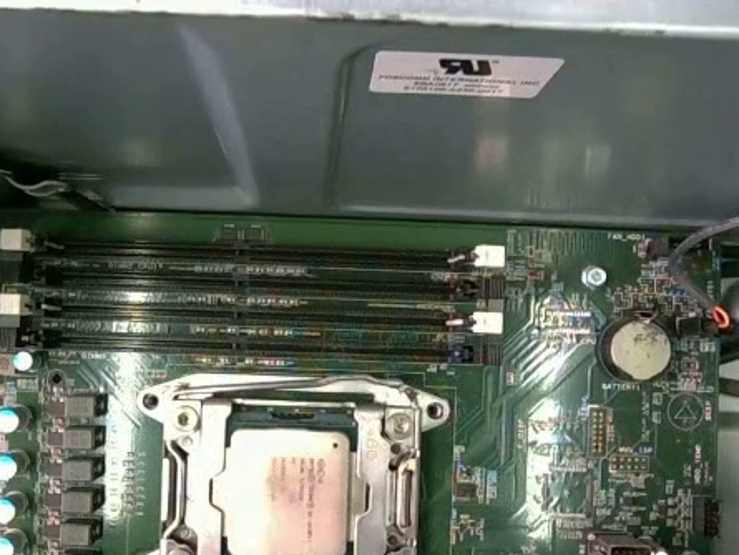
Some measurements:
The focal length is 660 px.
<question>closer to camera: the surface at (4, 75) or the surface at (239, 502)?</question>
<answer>the surface at (4, 75)</answer>
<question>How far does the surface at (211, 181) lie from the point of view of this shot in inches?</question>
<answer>7.6 inches</answer>
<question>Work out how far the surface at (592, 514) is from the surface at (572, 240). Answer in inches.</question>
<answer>3.6 inches</answer>
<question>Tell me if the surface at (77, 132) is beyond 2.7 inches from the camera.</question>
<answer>yes</answer>
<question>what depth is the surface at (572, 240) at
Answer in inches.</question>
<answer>9.0 inches</answer>
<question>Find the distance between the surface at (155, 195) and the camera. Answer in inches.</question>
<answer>8.2 inches</answer>
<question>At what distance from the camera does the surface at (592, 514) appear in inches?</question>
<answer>8.6 inches</answer>
